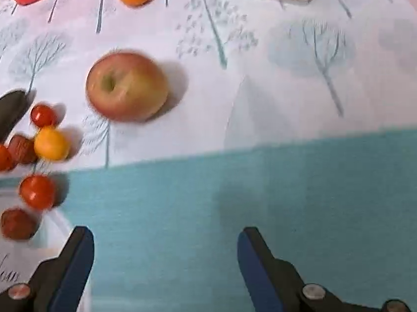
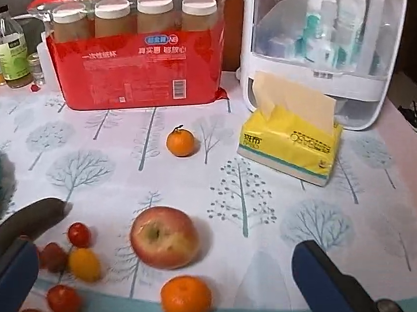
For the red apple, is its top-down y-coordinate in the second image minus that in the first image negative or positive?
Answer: positive
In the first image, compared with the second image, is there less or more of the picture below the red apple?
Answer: more
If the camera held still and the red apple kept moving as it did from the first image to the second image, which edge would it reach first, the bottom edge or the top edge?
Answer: the bottom edge
